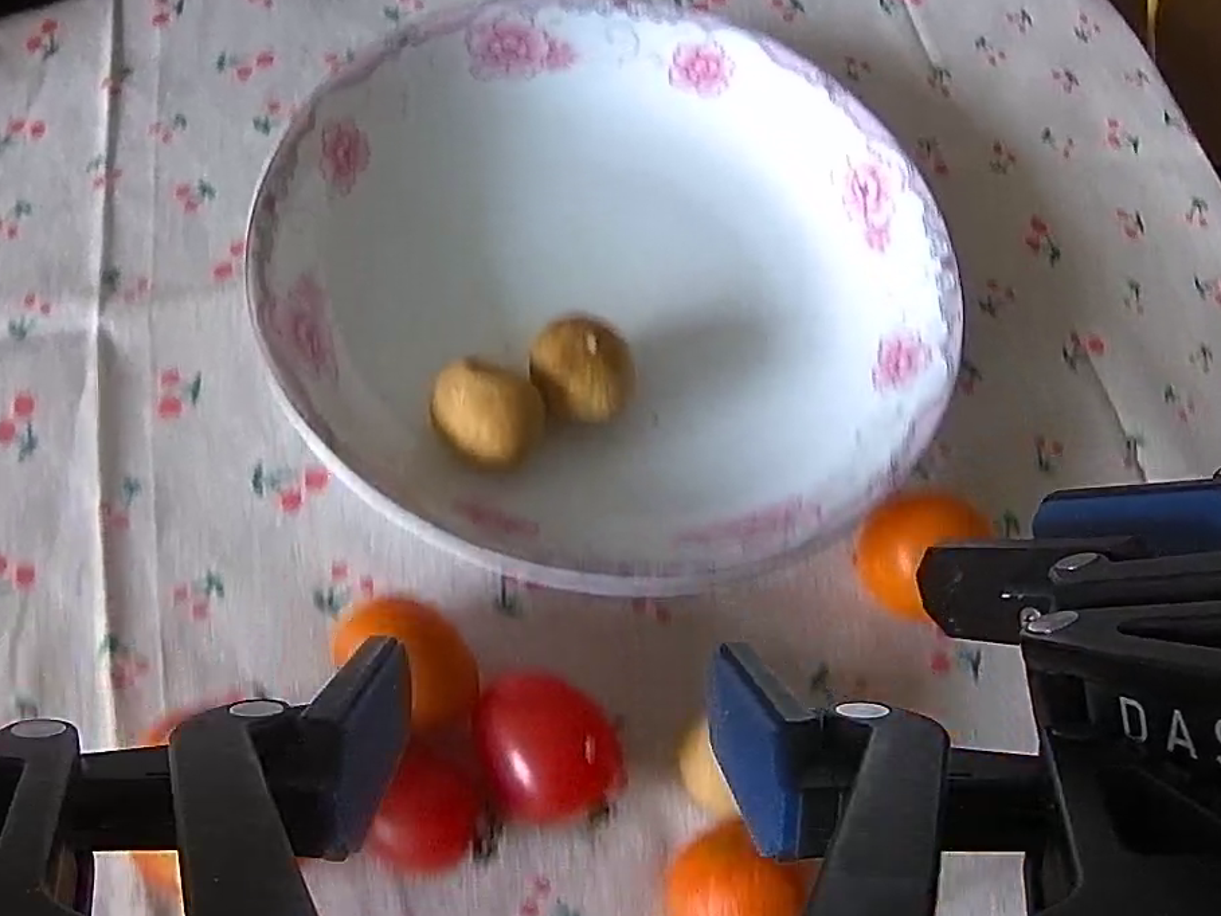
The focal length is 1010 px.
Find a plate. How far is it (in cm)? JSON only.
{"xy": [653, 171], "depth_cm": 29.3}
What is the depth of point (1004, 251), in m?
0.305
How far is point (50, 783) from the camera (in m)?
0.080
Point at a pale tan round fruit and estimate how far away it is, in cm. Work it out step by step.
Position in the image: (489, 414)
Edges: (441, 373), (530, 448)
Size in the image = sqrt((530 - 441)^2 + (448 - 373)^2) = 116 px
Real size: about 2.7 cm
Depth = focal length * real size / size in the image = 1010 * 2.7 / 116 = 23.5 cm
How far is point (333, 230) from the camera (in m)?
0.259
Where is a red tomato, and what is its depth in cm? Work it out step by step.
Position in the image: (550, 747)
Edges: (525, 673), (570, 816)
Size in the image = sqrt((570 - 525)^2 + (816 - 673)^2) = 150 px
Real size: about 3.2 cm
Depth = focal length * real size / size in the image = 1010 * 3.2 / 150 = 21.5 cm
